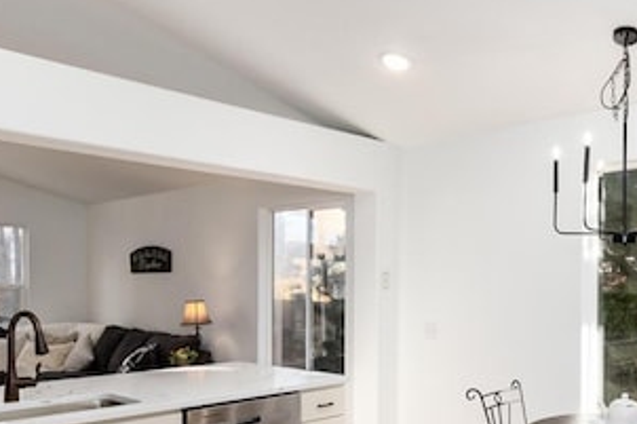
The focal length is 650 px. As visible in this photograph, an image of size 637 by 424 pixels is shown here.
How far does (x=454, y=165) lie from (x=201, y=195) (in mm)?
3188

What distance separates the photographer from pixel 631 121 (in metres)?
3.47

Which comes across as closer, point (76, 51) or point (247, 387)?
point (247, 387)

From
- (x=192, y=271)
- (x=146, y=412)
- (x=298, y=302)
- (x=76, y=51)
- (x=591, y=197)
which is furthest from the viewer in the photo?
(x=192, y=271)

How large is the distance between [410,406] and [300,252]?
180 cm

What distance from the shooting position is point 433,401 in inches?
172

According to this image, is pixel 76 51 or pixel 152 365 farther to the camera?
pixel 152 365

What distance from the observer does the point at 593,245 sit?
3561 mm

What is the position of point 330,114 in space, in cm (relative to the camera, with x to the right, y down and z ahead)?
(11, -64, 465)

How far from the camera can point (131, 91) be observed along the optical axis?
3557 millimetres

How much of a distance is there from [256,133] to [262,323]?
7.79 ft

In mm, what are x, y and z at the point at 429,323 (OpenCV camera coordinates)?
(773, 783, 4460)

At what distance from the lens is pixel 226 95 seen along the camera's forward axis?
4569 millimetres

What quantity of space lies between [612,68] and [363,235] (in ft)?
6.94

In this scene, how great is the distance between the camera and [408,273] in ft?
15.3

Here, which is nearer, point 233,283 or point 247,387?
point 247,387

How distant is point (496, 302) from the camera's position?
13.2 feet

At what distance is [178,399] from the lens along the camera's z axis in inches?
118

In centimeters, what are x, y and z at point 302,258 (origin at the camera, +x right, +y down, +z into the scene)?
(-11, 41, 576)

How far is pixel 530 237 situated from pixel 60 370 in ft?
16.6

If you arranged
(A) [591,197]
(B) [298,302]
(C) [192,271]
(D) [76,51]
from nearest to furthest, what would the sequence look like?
(A) [591,197] < (D) [76,51] < (B) [298,302] < (C) [192,271]

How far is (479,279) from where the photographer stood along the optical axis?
4.14m

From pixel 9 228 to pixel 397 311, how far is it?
534 centimetres
